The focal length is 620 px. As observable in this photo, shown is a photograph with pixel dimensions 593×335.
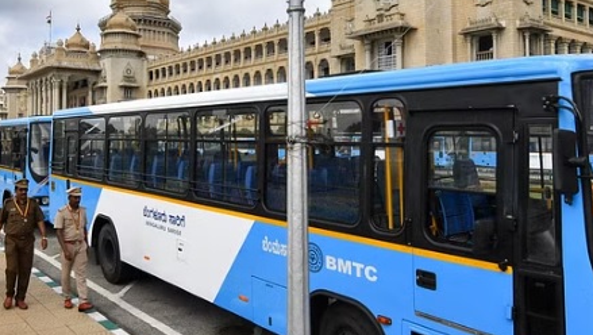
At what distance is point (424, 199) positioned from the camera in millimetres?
4363

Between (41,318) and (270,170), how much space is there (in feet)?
12.5

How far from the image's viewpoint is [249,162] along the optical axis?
6.24m

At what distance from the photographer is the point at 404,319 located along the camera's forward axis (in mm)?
4499

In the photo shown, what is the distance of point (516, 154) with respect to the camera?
3.80 m

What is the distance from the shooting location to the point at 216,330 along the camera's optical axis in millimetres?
7284

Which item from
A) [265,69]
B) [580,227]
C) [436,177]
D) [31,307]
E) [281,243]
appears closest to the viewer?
[580,227]

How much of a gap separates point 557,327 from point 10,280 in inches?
269

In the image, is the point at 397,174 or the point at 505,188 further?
the point at 397,174

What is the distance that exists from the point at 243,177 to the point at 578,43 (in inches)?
1906

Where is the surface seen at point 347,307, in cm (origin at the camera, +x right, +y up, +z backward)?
(42, -114, -511)

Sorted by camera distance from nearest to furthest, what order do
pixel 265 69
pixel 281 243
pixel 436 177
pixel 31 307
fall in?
pixel 436 177, pixel 281 243, pixel 31 307, pixel 265 69

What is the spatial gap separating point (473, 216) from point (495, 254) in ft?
1.35

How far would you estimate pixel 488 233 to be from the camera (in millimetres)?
3829

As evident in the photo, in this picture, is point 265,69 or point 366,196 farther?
point 265,69

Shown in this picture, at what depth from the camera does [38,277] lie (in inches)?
388

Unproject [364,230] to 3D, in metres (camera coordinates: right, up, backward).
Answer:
(0.52, -0.49, -4.86)

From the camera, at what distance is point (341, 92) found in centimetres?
517

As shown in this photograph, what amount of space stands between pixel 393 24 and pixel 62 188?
37.2 metres

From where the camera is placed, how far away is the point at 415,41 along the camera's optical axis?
4563 centimetres

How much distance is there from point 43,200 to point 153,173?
690 cm

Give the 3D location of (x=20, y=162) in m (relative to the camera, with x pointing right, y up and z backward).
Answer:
(-6.56, 0.11, -14.79)

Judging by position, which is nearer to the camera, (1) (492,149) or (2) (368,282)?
(1) (492,149)
